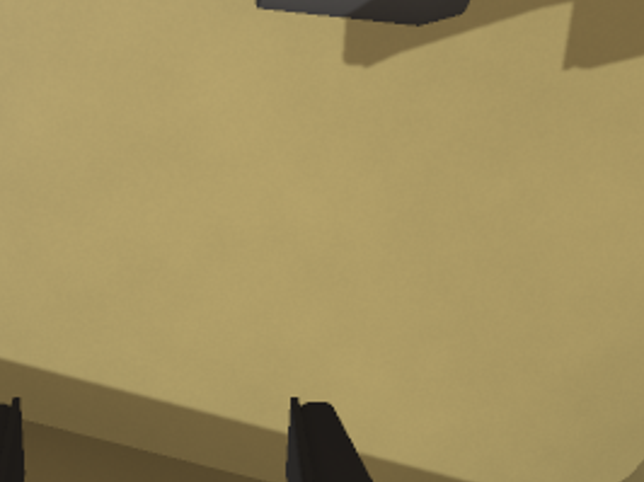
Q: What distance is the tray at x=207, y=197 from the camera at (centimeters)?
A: Looks like 21 centimeters.
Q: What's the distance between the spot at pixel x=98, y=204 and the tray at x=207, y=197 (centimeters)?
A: It's about 2 centimeters.
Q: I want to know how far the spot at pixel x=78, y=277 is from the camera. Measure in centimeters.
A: It's 22 centimeters away.
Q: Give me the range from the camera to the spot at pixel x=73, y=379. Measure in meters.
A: Somewhere near 0.23 meters.
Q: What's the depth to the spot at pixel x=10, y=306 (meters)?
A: The spot at pixel x=10, y=306 sits about 0.22 meters away.
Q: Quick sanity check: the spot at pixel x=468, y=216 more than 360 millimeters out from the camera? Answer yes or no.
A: No
